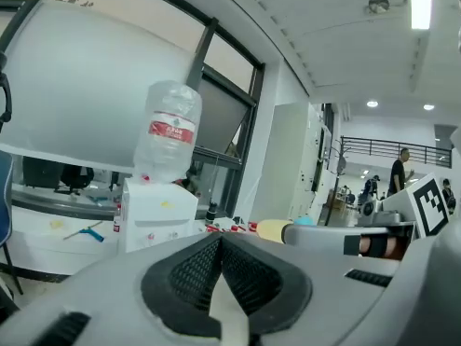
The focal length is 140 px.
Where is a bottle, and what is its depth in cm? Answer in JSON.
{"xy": [173, 105], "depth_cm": 53.5}
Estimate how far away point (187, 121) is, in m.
0.575
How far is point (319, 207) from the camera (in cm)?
184.1
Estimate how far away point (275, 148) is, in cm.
143.8
